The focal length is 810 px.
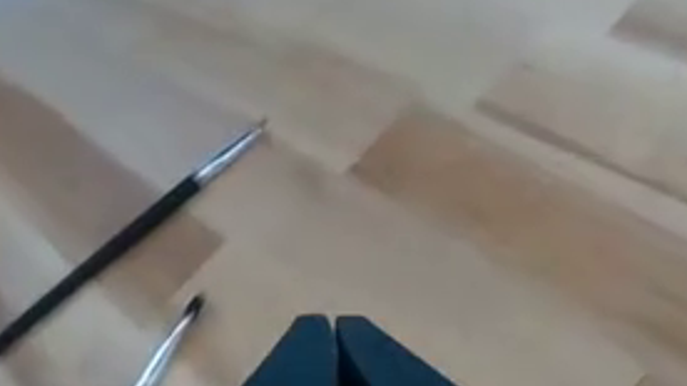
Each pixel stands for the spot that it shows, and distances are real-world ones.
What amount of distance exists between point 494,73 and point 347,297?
96mm

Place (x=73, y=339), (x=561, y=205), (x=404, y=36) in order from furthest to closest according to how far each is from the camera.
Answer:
(x=404, y=36) → (x=73, y=339) → (x=561, y=205)

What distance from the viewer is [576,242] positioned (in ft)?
0.794

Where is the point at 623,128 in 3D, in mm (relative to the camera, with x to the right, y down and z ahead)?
(86, -20, 259)

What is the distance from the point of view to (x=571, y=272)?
0.236m

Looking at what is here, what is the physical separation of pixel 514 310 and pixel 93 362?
141mm

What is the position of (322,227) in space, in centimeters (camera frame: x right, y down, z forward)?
(-0.8, 1.2, 27.5)

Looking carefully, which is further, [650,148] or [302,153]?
[302,153]

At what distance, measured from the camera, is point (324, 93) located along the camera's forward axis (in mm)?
311

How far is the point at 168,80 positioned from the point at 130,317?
4.55 inches

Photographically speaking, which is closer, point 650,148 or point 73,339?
point 650,148

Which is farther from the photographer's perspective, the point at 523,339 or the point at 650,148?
the point at 650,148

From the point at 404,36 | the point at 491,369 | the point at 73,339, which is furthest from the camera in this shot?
the point at 404,36

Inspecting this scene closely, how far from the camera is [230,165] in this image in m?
0.305

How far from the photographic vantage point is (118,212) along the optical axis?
0.310 m

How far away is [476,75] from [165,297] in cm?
13.4

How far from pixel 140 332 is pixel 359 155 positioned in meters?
0.098

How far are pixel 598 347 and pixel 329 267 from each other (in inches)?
3.36

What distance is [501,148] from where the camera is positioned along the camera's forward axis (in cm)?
27.0

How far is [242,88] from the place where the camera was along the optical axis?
328mm

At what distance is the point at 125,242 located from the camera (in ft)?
0.979

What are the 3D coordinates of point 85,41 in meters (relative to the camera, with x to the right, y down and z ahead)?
(-0.126, -0.074, 0.386)

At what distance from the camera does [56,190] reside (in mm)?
329
